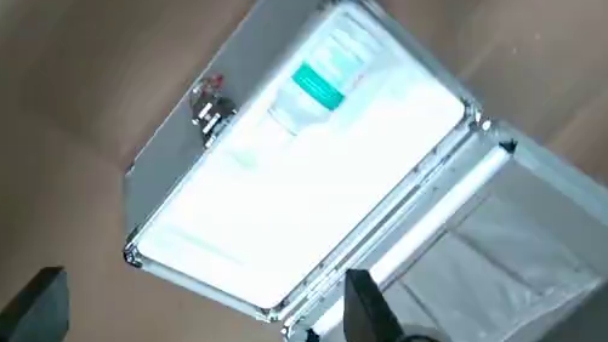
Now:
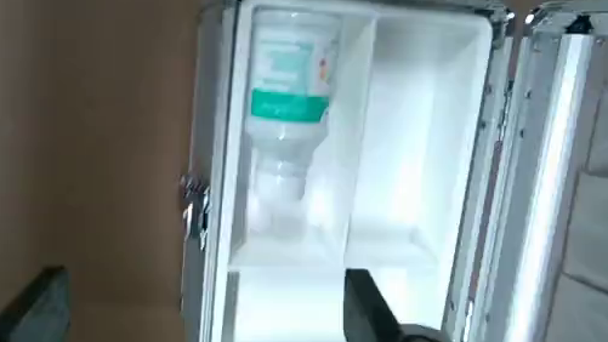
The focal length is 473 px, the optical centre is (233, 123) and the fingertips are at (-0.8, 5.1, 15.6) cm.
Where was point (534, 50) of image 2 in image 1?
[475, 145]
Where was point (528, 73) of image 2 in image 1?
[462, 157]
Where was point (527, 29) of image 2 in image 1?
[481, 129]
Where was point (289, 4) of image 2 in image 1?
[364, 23]
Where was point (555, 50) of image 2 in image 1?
[485, 152]
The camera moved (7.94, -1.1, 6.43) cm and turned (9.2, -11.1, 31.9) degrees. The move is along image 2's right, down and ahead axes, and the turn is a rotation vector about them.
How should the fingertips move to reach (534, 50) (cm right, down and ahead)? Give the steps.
Match in image 1: (475, 145)
Lens distortion: small
Corrected for the turn = (475, 145) rotated by (-9.2, 11.1, -31.9) degrees = (592, 50)
Parallax in x = 592 - 534 = 58 px
Pixels from centre = 592 - 233 = 359 px
Depth = (focal length * move right - pixels from centre * move ahead) / parallax = (473 * 7.94 - 359 * 6.43) / 58 = (3755.62 - 2308.37) / 58 = 1447.25 / 58 = 25.0 cm
Right of the camera: about 16.1 cm
Down from the camera: about -3.9 cm
Offset = (right, down, depth) - fingertips = (16.1, -3.9, 25.0) - (-0.8, 5.1, 15.6) = (16.9, -9.0, 9.4) cm
Between the fingers? no
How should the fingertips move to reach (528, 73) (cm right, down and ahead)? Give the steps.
Match in image 1: (462, 157)
Lens distortion: small
Corrected for the turn = (462, 157) rotated by (-9.2, 11.1, -31.9) degrees = (587, 69)
Parallax in x = 587 - 528 = 59 px
Pixels from centre = 587 - 233 = 354 px
Depth = (focal length * move right - pixels from centre * move ahead) / parallax = (473 * 7.94 - 354 * 6.43) / 59 = (3755.62 - 2276.22) / 59 = 1479.4 / 59 = 25.1 cm
Right of the camera: about 15.8 cm
Down from the camera: about -2.7 cm
Offset = (right, down, depth) - fingertips = (15.8, -2.7, 25.1) - (-0.8, 5.1, 15.6) = (16.6, -7.8, 9.5) cm
Between the fingers? no
